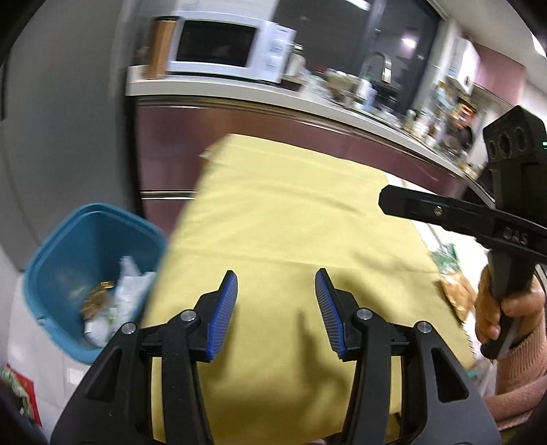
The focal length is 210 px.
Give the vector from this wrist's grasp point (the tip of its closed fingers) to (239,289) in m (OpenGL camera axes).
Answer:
(-0.029, -0.018, -0.026)

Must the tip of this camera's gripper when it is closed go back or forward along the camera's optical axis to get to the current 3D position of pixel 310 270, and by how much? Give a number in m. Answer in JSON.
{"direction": "forward", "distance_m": 0.060}

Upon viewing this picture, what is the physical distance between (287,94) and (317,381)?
0.66 metres

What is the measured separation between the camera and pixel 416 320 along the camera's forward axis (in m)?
0.17

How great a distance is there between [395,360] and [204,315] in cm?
16.4

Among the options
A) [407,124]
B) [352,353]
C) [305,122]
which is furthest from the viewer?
[407,124]

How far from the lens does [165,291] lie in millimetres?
136

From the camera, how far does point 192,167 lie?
603 millimetres

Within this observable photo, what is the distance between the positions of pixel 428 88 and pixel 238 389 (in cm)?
216.4

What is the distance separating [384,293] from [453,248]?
0.944ft

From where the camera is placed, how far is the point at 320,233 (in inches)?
9.19

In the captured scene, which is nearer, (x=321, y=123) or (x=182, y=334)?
(x=182, y=334)

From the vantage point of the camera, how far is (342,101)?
1.05 m

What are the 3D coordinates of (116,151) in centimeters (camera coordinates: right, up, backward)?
(-42.2, 18.4, -41.1)

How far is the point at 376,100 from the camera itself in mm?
1219

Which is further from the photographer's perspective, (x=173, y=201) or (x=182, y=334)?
(x=173, y=201)

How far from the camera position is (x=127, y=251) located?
255 millimetres

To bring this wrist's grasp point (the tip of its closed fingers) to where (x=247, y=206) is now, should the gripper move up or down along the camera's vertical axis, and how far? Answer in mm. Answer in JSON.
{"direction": "up", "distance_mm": 52}

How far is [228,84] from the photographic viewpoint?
46.9 cm

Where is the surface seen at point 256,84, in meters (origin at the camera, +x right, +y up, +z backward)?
(-0.072, 0.479, -0.624)

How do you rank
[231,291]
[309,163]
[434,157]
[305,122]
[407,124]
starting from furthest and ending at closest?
[407,124] > [434,157] > [305,122] > [309,163] > [231,291]

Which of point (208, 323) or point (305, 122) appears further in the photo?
point (305, 122)

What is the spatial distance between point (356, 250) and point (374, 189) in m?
0.21

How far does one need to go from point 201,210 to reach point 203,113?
424mm

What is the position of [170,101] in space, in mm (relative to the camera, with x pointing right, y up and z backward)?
(-285, 318, -443)

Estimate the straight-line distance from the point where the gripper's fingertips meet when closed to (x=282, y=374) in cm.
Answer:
6.9

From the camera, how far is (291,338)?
0.446ft
